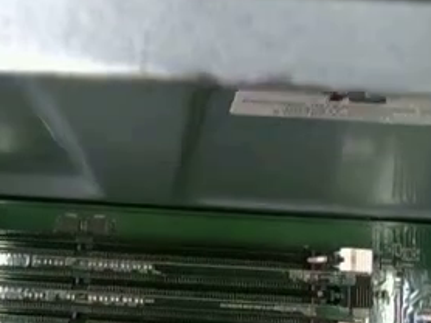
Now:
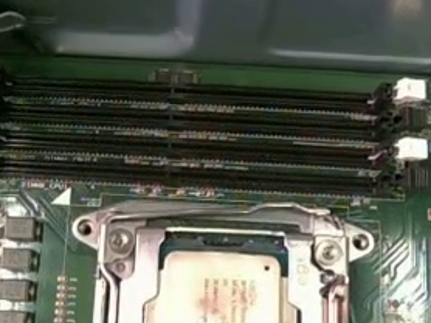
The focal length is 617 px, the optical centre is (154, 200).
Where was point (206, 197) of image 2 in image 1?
out of view
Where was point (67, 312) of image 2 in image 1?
out of view
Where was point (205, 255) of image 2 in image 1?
out of view
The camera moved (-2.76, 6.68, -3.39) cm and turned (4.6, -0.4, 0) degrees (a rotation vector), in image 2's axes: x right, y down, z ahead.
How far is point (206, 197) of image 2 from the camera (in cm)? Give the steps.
In image 1: out of view, so can't triangulate
Depth by eye ~ 21.3 cm
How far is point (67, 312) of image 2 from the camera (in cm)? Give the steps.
In image 1: out of view, so can't triangulate
Depth by eye ~ 20.6 cm
